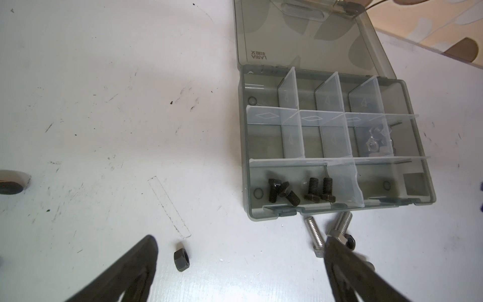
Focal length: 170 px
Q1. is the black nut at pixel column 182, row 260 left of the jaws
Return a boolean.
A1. True

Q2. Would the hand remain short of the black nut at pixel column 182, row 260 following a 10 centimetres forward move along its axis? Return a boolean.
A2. False

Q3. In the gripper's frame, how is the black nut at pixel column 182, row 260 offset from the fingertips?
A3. 7.0 centimetres left, 11.3 centimetres down, 6.2 centimetres forward

